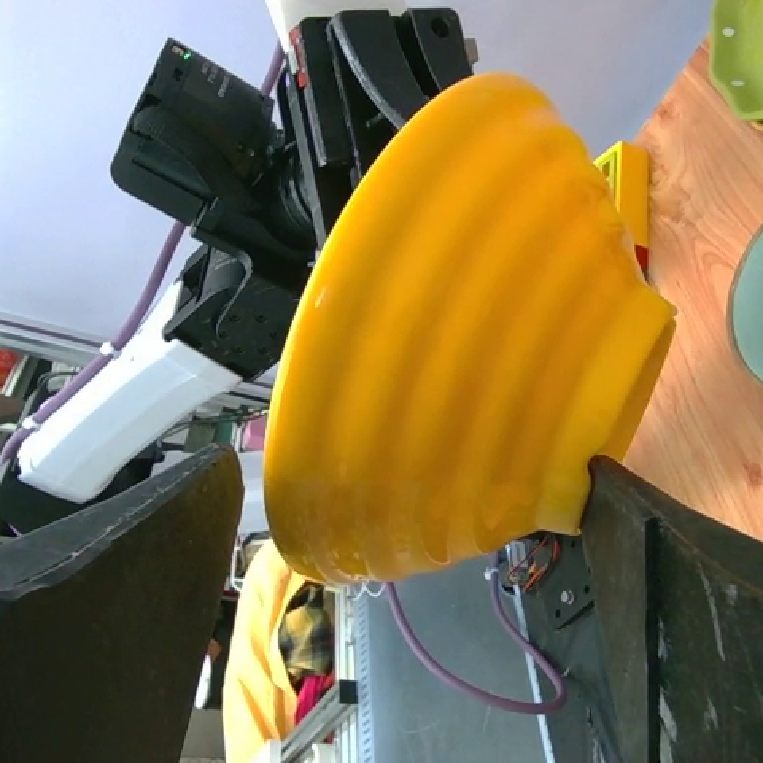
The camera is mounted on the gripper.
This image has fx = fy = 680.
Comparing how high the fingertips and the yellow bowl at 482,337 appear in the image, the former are lower.
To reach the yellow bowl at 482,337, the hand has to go right.
